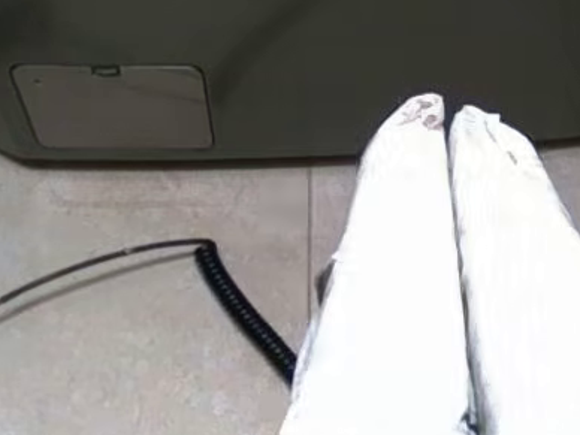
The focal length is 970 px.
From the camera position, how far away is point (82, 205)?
92.5 cm

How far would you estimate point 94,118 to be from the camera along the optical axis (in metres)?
0.88

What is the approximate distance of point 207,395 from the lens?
0.81 metres

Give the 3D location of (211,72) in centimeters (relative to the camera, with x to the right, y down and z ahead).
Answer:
(-6.5, -12.2, 82.5)

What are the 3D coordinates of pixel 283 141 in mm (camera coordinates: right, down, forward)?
(-5, -70, 900)

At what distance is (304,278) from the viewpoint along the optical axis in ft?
2.87

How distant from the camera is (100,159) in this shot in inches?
36.45

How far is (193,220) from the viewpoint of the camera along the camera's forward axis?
911 millimetres

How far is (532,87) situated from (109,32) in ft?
1.19

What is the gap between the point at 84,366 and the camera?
0.83 meters

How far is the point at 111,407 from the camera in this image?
0.81 m

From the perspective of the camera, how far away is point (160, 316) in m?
0.85

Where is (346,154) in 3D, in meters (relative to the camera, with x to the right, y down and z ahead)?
(0.053, -0.060, 0.927)
